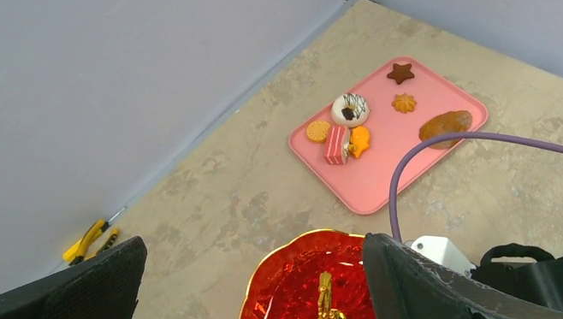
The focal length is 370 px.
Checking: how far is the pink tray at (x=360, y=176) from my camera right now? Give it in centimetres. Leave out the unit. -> 63.3
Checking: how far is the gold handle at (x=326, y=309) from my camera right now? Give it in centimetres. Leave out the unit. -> 31.6
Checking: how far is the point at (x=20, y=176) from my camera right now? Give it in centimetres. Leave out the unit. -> 55.0
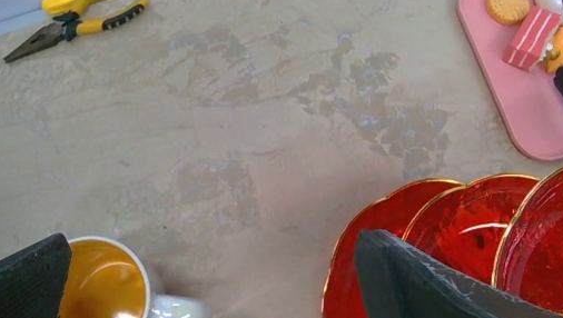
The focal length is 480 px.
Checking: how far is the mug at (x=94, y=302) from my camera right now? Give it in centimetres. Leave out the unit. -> 41.3
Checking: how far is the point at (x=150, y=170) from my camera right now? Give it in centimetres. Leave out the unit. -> 46.9
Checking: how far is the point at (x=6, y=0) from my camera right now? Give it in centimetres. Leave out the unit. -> 49.5
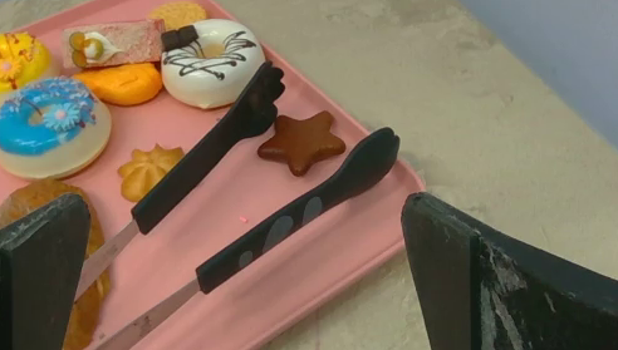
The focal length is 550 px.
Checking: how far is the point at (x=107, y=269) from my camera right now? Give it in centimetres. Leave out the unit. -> 26.7
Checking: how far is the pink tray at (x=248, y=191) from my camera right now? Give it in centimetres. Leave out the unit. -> 30.2
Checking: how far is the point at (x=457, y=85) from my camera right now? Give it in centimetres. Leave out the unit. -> 36.1
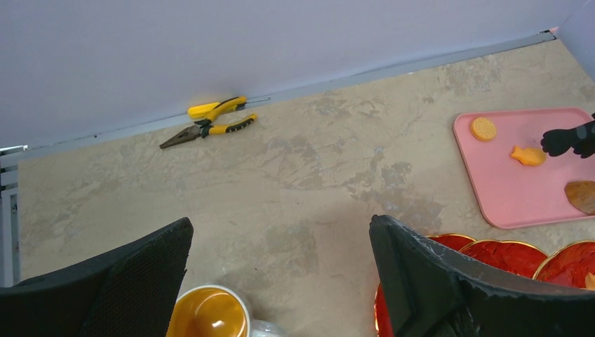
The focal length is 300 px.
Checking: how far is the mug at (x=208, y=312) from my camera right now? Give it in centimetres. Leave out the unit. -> 39.6
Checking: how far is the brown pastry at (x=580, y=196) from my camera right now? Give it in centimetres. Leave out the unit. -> 52.9
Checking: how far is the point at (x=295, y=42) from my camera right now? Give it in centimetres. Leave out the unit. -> 48.0
